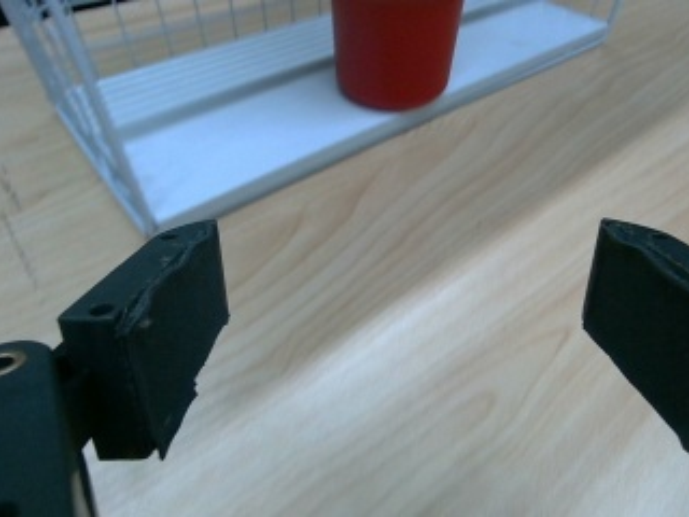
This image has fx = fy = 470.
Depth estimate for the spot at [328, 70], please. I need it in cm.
Approximately 34.6 centimeters.
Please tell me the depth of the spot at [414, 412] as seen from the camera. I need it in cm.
It's 17.4 centimeters away.
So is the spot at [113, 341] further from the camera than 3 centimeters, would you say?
yes
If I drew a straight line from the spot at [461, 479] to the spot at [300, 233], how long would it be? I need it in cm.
The distance is about 13.5 centimeters.
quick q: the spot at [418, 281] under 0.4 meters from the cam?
yes
